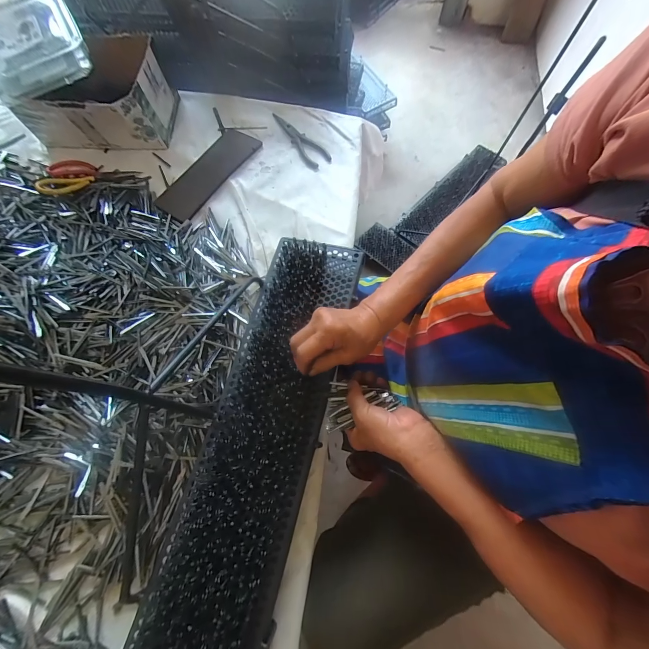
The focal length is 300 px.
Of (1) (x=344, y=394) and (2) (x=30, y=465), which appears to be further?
(2) (x=30, y=465)

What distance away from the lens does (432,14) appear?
177.7 centimetres

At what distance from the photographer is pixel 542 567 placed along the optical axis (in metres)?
0.25

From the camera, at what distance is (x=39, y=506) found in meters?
0.43

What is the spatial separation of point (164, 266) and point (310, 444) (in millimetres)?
391

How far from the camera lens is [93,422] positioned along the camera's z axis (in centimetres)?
45.7

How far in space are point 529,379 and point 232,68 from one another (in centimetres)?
88.8

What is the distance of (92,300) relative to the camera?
502mm

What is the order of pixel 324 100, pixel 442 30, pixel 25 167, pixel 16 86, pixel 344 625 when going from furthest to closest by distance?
pixel 442 30 > pixel 324 100 > pixel 25 167 > pixel 16 86 > pixel 344 625

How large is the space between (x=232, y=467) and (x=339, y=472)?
2.106 feet

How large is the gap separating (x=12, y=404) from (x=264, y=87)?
0.85 metres

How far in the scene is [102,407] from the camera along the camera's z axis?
1.520ft

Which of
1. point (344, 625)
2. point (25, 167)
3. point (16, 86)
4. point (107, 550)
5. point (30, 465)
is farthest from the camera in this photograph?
point (25, 167)

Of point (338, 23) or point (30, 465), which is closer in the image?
point (30, 465)

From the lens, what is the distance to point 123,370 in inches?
18.56

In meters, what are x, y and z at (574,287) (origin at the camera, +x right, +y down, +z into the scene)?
(0.118, -0.017, 0.142)

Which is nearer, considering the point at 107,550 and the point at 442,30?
the point at 107,550

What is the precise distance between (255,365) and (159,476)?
0.21 metres

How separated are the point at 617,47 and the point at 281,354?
4.804 ft

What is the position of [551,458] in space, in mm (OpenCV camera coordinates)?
(151, 89, 200)

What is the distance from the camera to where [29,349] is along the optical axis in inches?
18.90

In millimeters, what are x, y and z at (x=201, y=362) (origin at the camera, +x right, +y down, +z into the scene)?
(-197, 61, 481)

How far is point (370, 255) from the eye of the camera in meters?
1.12
